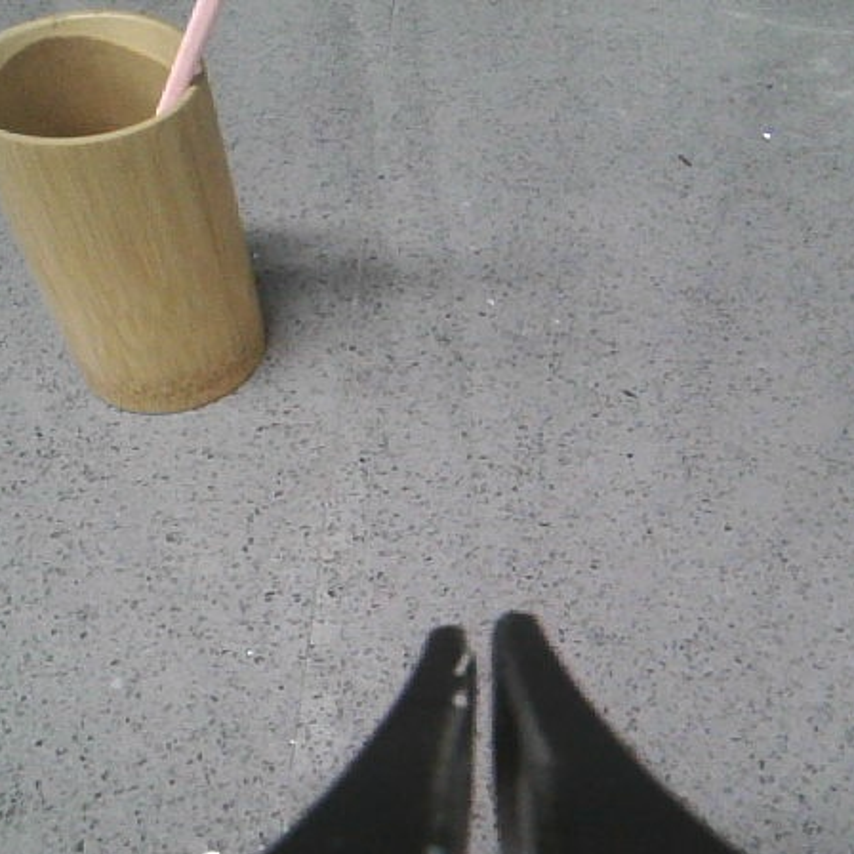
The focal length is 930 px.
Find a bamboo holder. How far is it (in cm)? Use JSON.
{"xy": [115, 191], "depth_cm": 29.9}
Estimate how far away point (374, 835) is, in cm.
7.1
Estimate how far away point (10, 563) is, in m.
0.337
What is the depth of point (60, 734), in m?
0.298
